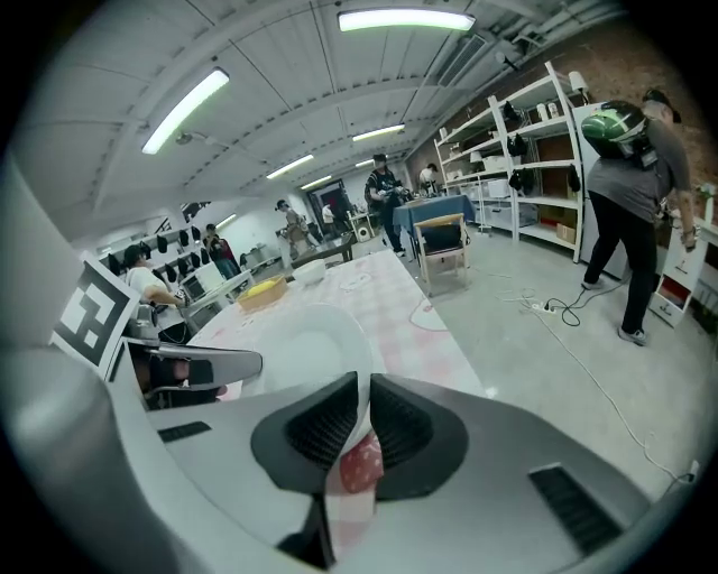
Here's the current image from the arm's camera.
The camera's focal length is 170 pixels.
Input: Which lies at the greater depth: the surface at (395,348) or the plate at (294,349)? Answer in JSON.
Output: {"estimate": "surface at (395,348)"}
Input: Which has the larger depth value, the surface at (505,203) or the surface at (494,304)? Answer in JSON.
Output: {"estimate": "surface at (505,203)"}
Input: What is the depth value of the surface at (261,287), in millimeters? Answer in JSON.
Output: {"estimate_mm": 477}
Input: Does the camera see the surface at (459,227) from a shorter distance than the surface at (374,330)? Answer in JSON.
Output: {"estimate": false}
Input: I want to know how far the surface at (506,196) is from the camera. I need it in millimeters. Answer in JSON.
Output: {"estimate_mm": 1797}
Input: For the log: distance between the surface at (374,330) and the plate at (294,349), in millimeters? Answer in JSON.
Output: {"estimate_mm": 110}
